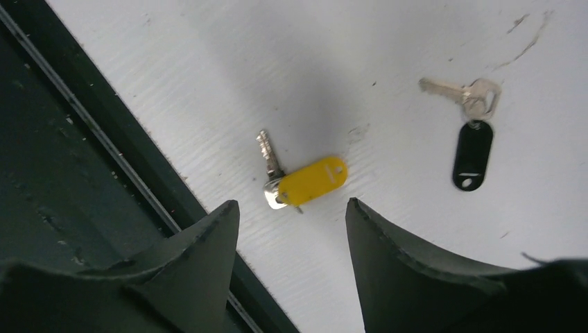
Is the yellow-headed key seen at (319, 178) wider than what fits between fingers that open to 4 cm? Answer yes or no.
No.
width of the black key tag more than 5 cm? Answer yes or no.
No.
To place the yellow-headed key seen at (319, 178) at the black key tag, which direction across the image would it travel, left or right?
Right.
